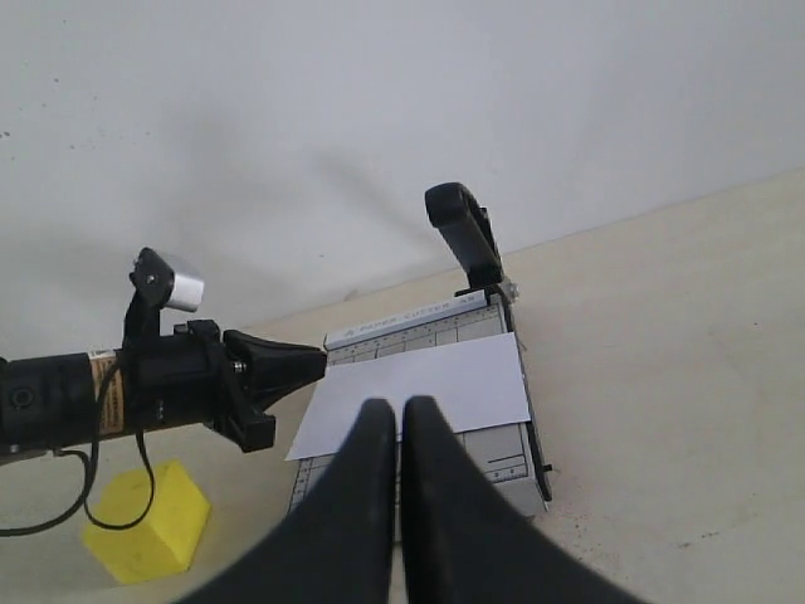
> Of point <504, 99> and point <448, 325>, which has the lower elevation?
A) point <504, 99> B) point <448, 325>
B)
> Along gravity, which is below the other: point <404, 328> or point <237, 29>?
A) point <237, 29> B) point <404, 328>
B)
